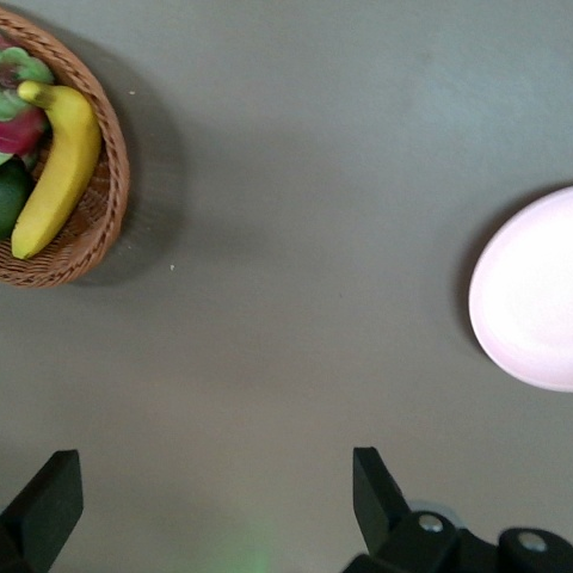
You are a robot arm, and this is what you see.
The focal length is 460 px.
L/R of the wicker basket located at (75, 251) w.r.t. gripper - left
distance, fingertips to the banana - 34.0 cm
gripper-frame vertical shift to the wicker basket - up 6.2 cm
jaw tips to the pink plate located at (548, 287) forward along the approach axis - 26.5 cm
the wicker basket forward distance from tips along the approach axis - 31.0 cm
Hand cam up/down from the gripper axis for the pink plate - up
